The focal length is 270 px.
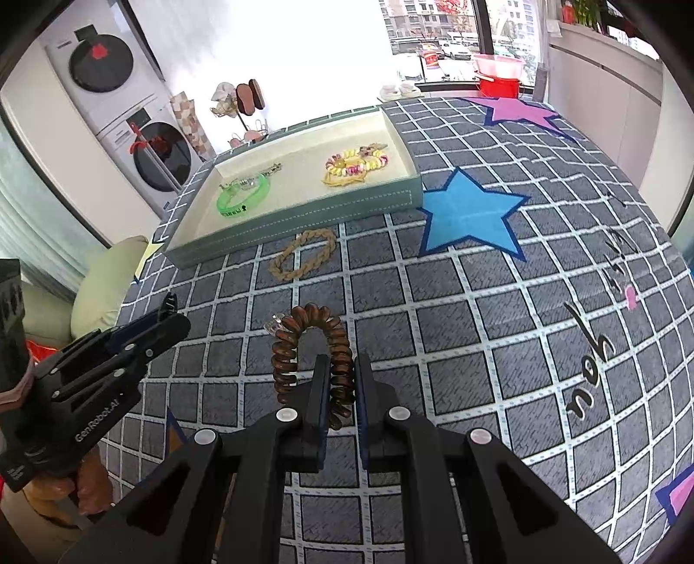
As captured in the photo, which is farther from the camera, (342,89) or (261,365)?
(342,89)

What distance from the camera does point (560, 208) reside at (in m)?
0.182

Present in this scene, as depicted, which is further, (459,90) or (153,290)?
(459,90)

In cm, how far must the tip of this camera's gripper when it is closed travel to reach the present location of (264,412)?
7.8

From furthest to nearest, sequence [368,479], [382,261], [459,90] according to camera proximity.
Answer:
[459,90]
[382,261]
[368,479]

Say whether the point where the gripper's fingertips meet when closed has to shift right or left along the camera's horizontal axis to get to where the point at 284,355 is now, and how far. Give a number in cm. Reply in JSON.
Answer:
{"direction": "left", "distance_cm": 2.6}

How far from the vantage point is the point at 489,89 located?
3.731 ft

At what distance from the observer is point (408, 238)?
211mm

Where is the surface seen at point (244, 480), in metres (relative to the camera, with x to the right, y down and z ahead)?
(-0.021, 0.042, 0.047)

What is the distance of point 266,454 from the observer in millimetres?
56

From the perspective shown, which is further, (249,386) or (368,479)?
(249,386)

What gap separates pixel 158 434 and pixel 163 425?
1.2 centimetres

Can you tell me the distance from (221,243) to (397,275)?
18.0cm

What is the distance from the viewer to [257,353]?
7.60 inches

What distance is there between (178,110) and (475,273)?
78.76 inches

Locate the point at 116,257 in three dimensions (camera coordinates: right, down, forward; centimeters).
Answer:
(-60.5, -10.5, 53.1)

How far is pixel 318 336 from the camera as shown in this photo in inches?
7.37

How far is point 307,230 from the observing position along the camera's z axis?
0.812 feet

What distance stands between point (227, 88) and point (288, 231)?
1.799 m

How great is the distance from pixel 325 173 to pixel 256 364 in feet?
0.754

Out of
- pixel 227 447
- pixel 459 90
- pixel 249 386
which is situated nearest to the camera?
pixel 227 447

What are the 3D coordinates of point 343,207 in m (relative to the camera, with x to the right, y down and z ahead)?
(0.003, -0.078, 0.226)

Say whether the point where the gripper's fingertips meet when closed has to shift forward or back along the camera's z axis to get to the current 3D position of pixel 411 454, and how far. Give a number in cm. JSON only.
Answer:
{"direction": "back", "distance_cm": 7.2}

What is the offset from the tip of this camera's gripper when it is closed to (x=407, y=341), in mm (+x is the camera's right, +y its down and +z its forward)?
(43, -7, 37)

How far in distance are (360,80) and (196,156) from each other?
1244 mm

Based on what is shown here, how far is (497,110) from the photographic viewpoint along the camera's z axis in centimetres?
30.9

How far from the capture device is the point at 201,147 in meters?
1.521
